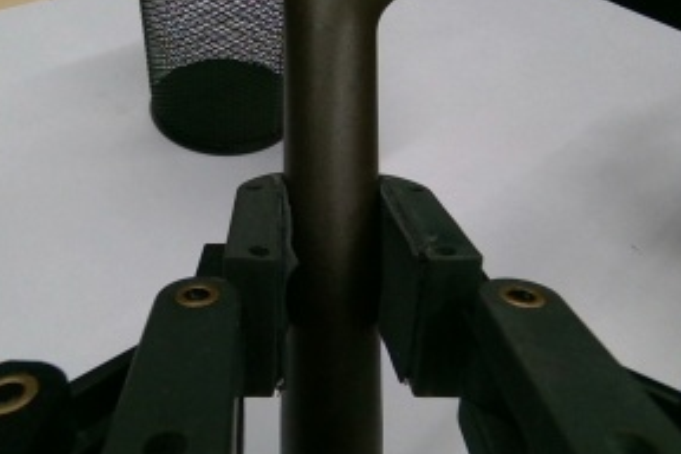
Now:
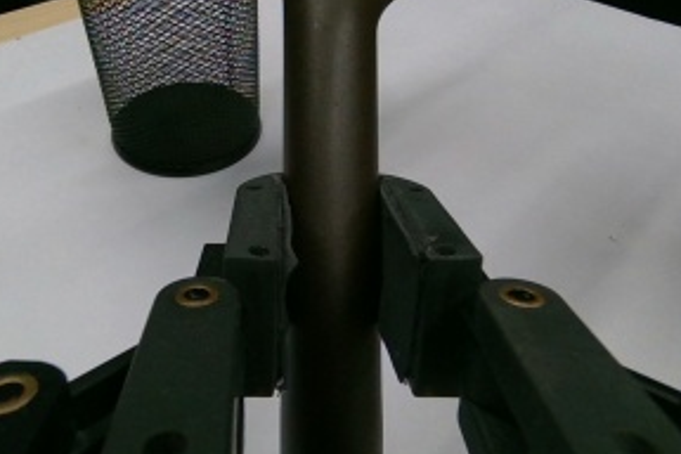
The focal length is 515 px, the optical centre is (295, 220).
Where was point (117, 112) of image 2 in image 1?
[158, 82]
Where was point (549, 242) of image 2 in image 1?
[565, 240]
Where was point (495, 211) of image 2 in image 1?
[515, 207]
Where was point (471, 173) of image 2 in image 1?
[494, 168]
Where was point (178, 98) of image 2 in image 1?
[222, 76]
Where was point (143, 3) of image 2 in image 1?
out of view
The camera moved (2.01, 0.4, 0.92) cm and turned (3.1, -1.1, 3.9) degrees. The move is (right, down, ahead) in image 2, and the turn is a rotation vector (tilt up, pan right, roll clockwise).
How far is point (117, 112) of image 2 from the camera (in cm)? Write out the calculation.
In image 1: (158, 82)
Lens distortion: small
Corrected for the turn = (158, 82) rotated by (-3.1, 1.1, -3.9) degrees = (162, 121)
Disparity in x = 162 - 117 = 45 px
Pixels from centre = 162 - 295 = -133 px
Depth = (focal length * move right - pixels from centre * move ahead) / disparity = (515 * 2.01 - (-133) * 0.92) / 45 = (1035.15 - (-122.36)) / 45 = 1157.51 / 45 = 25.7 cm
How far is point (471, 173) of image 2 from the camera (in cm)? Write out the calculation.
In image 1: (494, 168)
Lens distortion: small
Corrected for the turn = (494, 168) rotated by (-3.1, 1.1, -3.9) degrees = (501, 182)
Disparity in x = 501 - 471 = 30 px
Pixels from centre = 501 - 295 = 206 px
Depth = (focal length * move right - pixels from centre * move ahead) / disparity = (515 * 2.01 - 206 * 0.92) / 30 = (1035.15 - 189.52) / 30 = 845.63 / 30 = 28.2 cm
